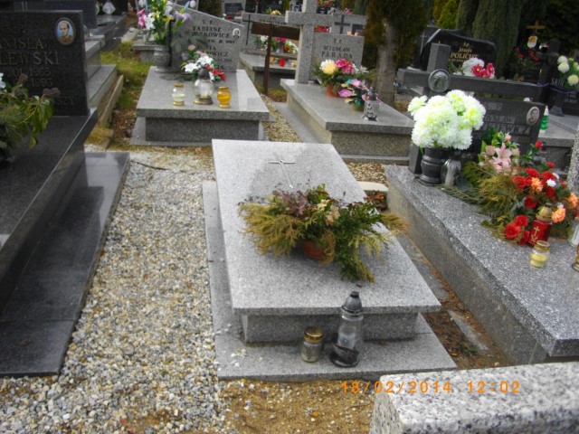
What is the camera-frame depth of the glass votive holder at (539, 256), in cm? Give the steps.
Opposite edges: (545, 240), (535, 267)
Real size parallel to the image plane: about 12.6 cm
Apparent size = sqrt((545 - 535)^2 + (267 - 240)^2) = 29 px
Focal length: about 540 px
Distance = focal length * real size / apparent size = 540 * 12.6 / 29 = 234.6 cm
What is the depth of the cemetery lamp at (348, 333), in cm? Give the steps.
Opposite edges: (355, 290), (343, 367)
Real size parallel to the image plane: about 29.7 cm
Apparent size = sqrt((355 - 343)^2 + (367 - 290)^2) = 78 px
Distance = focal length * real size / apparent size = 540 * 29.7 / 78 = 205.6 cm
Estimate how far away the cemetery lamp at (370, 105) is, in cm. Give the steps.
Opposite edges: (373, 89), (369, 120)
Real size parallel to the image plane: about 27.4 cm
Apparent size = sqrt((373 - 369)^2 + (120 - 89)^2) = 31 px
Distance = focal length * real size / apparent size = 540 * 27.4 / 31 = 477.3 cm
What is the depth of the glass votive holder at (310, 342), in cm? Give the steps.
Opposite edges: (315, 327), (308, 362)
Real size parallel to the image plane: about 14.0 cm
Apparent size = sqrt((315 - 308)^2 + (362 - 327)^2) = 36 px
Distance = focal length * real size / apparent size = 540 * 14.0 / 36 = 210.0 cm
